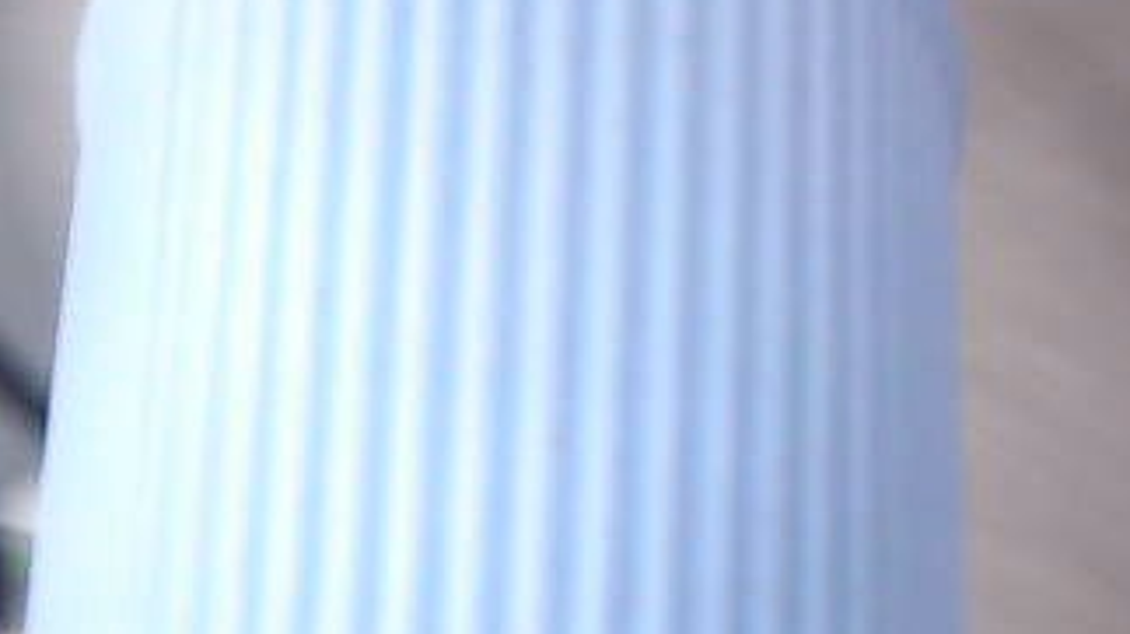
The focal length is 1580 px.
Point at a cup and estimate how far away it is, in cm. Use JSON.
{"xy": [495, 572], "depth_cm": 7.4}
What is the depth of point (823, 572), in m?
0.080
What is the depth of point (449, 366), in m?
0.077
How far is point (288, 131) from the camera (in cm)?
8.2
